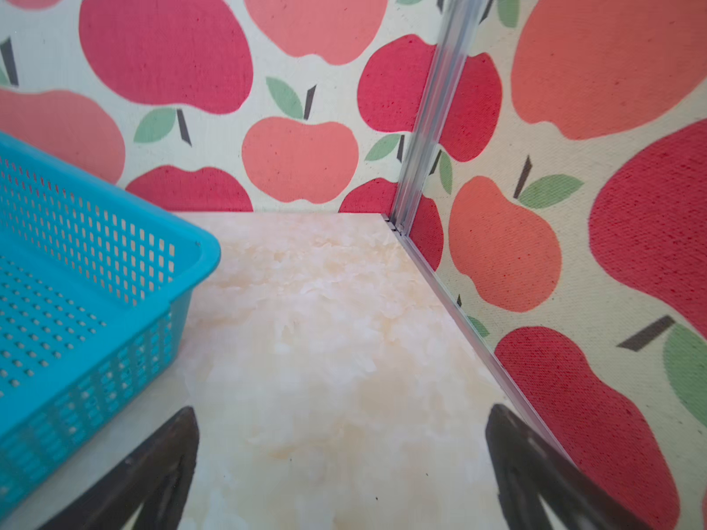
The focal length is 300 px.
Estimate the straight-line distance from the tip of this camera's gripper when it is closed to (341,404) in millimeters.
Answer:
171

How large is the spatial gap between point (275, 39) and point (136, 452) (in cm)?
44.0

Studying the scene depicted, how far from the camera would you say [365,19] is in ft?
1.27

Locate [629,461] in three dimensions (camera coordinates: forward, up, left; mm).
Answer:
(270, -157, -234)

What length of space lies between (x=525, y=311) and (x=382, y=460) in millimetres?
232

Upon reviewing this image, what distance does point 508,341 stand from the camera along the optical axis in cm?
37.7

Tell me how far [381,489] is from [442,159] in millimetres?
422

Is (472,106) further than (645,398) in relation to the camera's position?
Yes

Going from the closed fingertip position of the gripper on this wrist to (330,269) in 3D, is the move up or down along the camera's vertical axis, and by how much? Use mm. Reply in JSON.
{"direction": "up", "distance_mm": 42}

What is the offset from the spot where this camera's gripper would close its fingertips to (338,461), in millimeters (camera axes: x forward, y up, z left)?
(127, -88, 7)

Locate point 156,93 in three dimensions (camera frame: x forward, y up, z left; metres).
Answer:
(0.363, 0.207, 0.255)

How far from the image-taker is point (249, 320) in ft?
0.97

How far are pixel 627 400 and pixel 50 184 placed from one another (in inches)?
21.14

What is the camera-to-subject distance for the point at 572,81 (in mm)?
290

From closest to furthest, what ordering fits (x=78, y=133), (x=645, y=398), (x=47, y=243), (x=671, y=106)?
(x=671, y=106) → (x=645, y=398) → (x=47, y=243) → (x=78, y=133)

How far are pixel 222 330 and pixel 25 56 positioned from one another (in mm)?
368

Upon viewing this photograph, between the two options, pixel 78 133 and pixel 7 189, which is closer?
pixel 7 189

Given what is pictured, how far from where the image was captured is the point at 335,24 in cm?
38.1

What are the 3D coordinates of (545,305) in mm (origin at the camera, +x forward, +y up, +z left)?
(331, -41, -206)

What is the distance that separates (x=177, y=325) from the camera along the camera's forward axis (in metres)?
0.22

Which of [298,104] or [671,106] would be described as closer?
[671,106]

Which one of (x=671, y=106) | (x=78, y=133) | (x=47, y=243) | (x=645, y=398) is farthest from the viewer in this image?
(x=78, y=133)

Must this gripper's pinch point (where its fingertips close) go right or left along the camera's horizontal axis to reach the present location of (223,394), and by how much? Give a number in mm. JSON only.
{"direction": "left", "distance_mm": 100}

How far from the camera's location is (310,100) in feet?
1.40

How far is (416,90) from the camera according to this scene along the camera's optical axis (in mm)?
462

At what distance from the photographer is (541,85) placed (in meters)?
0.32

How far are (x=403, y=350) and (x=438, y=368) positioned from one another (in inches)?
1.44
